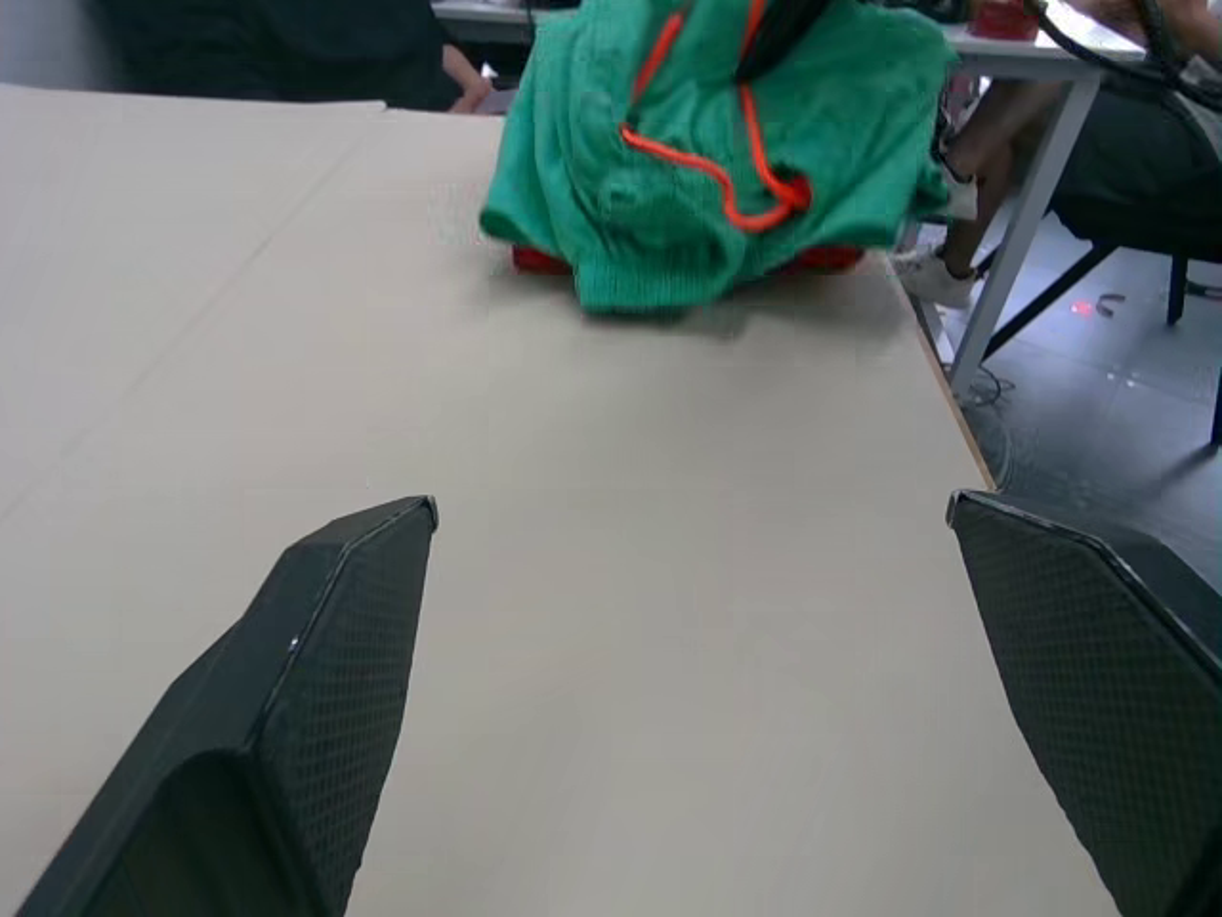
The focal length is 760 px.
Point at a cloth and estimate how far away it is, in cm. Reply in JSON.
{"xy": [222, 48], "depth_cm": 94.5}
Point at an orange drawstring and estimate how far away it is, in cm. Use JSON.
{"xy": [795, 195], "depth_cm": 37.3}
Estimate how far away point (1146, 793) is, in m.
0.065
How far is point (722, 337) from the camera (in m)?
0.379
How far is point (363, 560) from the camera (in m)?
0.077
